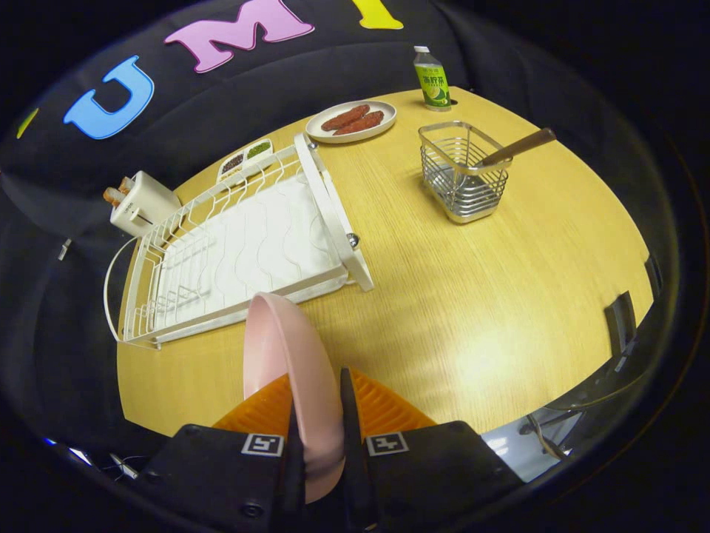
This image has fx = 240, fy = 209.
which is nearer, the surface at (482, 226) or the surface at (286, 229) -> surface at (482, 226)
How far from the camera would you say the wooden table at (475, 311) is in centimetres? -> 22.4
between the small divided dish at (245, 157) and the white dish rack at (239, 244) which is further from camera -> small divided dish
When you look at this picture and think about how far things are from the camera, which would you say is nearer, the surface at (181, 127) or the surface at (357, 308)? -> surface at (357, 308)
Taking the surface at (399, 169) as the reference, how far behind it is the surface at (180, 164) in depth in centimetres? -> 19.2
